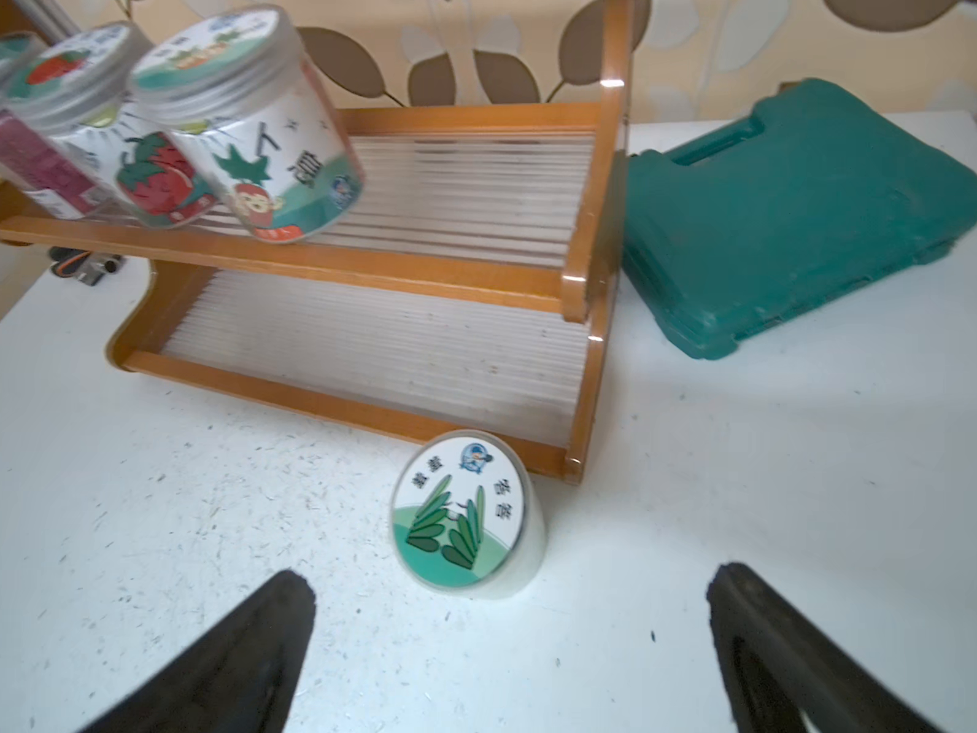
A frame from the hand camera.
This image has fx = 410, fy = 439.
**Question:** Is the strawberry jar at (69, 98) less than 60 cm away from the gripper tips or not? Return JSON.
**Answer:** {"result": true}

